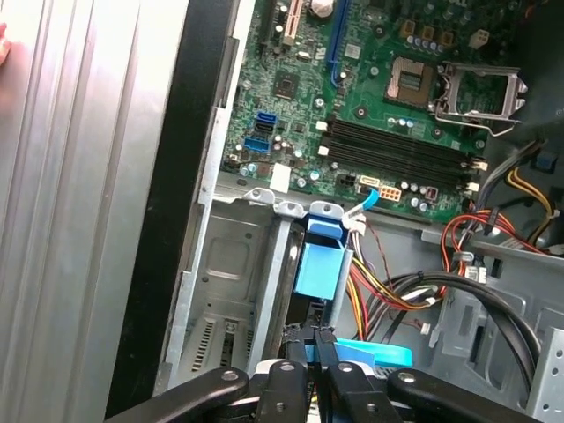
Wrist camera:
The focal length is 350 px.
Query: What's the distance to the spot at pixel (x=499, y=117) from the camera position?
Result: Roughly 0.310 meters.
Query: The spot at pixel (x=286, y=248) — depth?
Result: The spot at pixel (x=286, y=248) sits about 0.187 meters away.
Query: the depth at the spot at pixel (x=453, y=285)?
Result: Looks like 0.277 meters.
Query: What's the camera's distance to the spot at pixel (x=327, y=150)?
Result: 0.299 meters or so.
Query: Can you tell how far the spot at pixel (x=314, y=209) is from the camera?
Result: The camera is 0.176 meters from the spot at pixel (x=314, y=209).
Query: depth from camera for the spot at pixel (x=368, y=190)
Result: 0.306 meters from the camera.
